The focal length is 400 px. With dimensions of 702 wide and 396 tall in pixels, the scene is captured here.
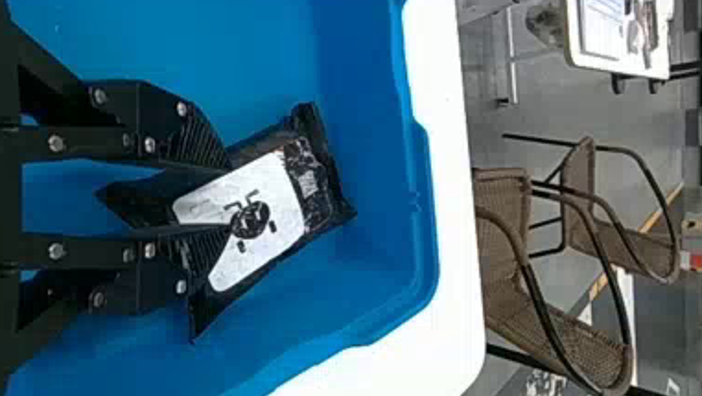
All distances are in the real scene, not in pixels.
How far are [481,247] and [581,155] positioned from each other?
31.83 inches

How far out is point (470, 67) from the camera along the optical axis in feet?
6.129

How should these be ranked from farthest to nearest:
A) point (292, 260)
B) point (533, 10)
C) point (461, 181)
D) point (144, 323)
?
point (533, 10), point (461, 181), point (292, 260), point (144, 323)

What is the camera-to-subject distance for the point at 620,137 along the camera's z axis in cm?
382.3

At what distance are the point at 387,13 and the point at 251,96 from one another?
0.329ft

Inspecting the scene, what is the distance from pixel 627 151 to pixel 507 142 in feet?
1.790

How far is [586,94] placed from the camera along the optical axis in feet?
10.072

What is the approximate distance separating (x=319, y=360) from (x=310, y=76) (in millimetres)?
188

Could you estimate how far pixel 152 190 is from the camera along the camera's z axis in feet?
0.634

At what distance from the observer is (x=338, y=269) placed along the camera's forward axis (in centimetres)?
28.7

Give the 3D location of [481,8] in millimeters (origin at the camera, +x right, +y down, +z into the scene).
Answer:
(349, -507, 1054)

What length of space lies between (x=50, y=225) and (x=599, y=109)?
12.900ft

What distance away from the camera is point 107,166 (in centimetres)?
20.1

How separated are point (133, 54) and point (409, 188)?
17.5cm

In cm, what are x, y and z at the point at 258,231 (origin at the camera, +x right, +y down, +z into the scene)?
(-5.1, 1.8, 22.3)

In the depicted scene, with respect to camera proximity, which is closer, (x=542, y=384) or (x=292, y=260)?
(x=292, y=260)

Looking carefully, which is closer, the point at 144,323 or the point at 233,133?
the point at 144,323

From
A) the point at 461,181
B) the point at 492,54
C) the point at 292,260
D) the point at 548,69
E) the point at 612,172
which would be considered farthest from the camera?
the point at 612,172

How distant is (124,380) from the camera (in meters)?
0.186

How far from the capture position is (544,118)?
2.472 metres

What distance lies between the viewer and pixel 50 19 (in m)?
0.184

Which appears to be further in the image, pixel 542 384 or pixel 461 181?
pixel 542 384

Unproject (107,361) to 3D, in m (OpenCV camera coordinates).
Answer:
(-0.120, 0.081, 0.198)
